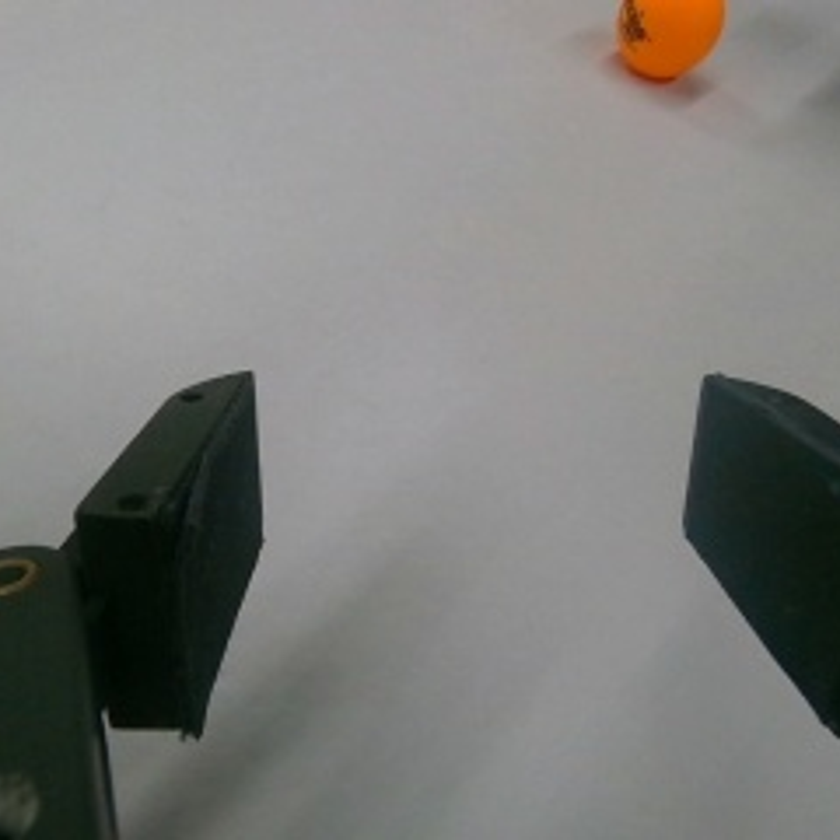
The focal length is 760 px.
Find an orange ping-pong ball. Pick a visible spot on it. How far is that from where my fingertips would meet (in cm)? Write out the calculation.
Where the fingertips would meet: at (466, 433), depth ≈ 11.2 cm
Orange ping-pong ball: at (652, 50), depth ≈ 28.9 cm
Forward = object depth - fingertip depth = 28.9 - 11.2 = 17.7 cm
Right of the fingertips ≈ 8.7 cm
Down from the fingertips ≈ -14.3 cm
Distance = sqrt(forward^2 + right^2 + down^2) = sqrt(17.7^2 + 8.7^2 + (-14.3)^2) = 24.4 cm
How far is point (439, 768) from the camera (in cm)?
13.2
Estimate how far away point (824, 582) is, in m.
0.076
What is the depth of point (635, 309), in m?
0.217
